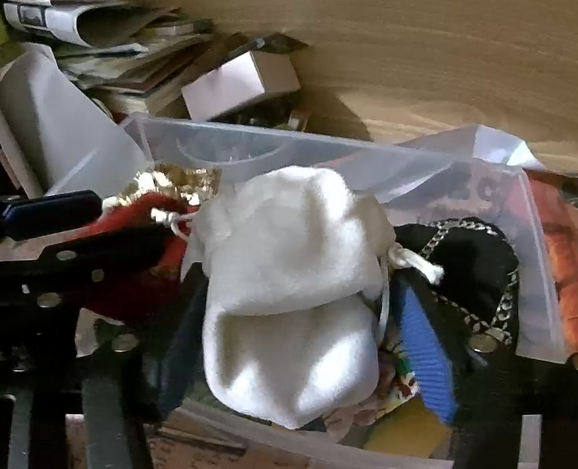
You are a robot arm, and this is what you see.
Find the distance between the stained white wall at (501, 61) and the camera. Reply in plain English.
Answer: There isn't a stained white wall in this view.
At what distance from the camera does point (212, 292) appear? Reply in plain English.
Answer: Roughly 3.7 in from the viewpoint.
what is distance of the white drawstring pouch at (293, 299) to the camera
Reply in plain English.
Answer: Roughly 3.5 in.
